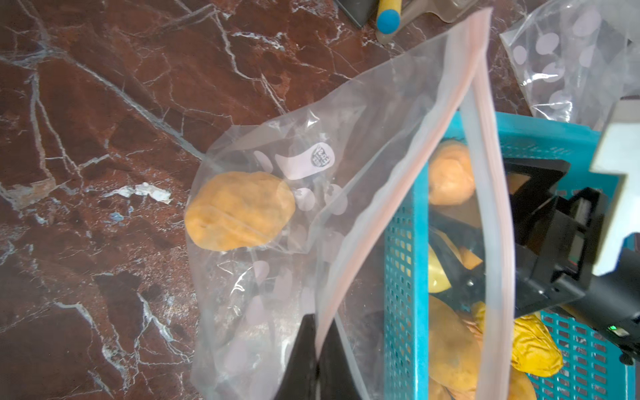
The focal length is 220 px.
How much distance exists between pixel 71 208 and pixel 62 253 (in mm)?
38

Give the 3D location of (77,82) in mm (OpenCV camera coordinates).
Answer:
(-221, -100, 205)

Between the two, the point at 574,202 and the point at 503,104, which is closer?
the point at 574,202

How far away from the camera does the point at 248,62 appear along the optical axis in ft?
0.796

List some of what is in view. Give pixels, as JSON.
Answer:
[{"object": "zipper bag", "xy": [346, 114]}]

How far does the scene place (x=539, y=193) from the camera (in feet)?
0.664

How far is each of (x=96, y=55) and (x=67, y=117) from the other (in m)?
0.060

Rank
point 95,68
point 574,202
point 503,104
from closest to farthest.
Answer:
point 574,202
point 95,68
point 503,104

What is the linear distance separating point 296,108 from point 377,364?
0.283 m

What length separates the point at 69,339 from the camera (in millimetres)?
200

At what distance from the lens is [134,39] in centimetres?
21.7

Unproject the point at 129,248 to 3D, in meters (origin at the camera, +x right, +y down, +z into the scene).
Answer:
(-0.179, 0.044, 0.212)

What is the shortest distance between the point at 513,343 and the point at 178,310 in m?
0.334

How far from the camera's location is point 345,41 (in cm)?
27.1

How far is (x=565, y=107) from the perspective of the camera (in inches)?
13.14

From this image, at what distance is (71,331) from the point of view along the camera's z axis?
20.0 centimetres

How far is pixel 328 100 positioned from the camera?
264 mm

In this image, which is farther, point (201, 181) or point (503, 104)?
point (503, 104)
